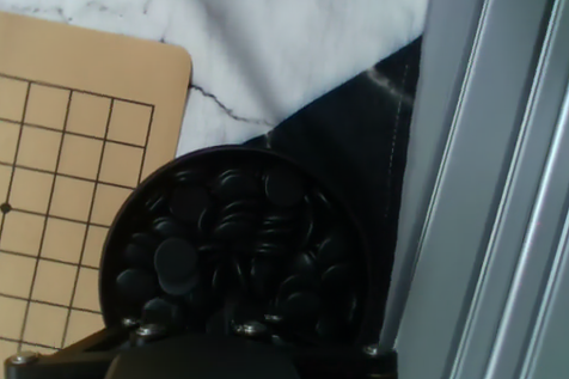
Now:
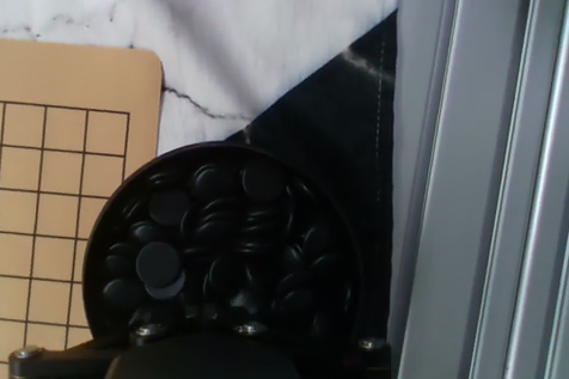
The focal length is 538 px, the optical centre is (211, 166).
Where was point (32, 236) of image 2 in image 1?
[45, 216]
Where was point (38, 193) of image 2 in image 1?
[55, 174]
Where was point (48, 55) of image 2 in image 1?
[78, 39]
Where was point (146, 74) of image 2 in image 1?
[174, 70]
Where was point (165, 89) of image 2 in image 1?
[192, 86]
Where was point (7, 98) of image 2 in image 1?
[33, 78]
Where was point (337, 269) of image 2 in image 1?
[346, 279]
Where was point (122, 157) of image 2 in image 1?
[142, 148]
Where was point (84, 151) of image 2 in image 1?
[105, 138]
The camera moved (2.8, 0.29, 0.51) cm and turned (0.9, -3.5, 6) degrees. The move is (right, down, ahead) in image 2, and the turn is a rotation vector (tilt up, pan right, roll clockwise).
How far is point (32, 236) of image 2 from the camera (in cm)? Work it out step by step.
In image 1: (45, 216)
Lens distortion: small
With the camera's turn undone = (45, 216) rotated by (-0.9, 3.5, -6) degrees = (86, 239)
Parallax in x = 86 - 32 = 54 px
Pixels from centre = 86 - 211 = -125 px
Depth = (focal length × move right - pixels from centre × move ahead) / parallax = (538 × 2.8 - (-125) × 0.51) / 54 = (1506.4 - (-63.75)) / 54 = 1570.15 / 54 = 29.1 cm
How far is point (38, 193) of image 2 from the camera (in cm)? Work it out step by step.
In image 1: (55, 174)
Lens distortion: small
With the camera's turn undone = (55, 174) rotated by (-0.9, 3.5, -6) degrees = (92, 197)
Parallax in x = 92 - 38 = 54 px
Pixels from centre = 92 - 211 = -119 px
Depth = (focal length × move right - pixels from centre × move ahead) / parallax = (538 × 2.8 - (-119) × 0.51) / 54 = (1506.4 - (-60.69)) / 54 = 1567.09 / 54 = 29.0 cm
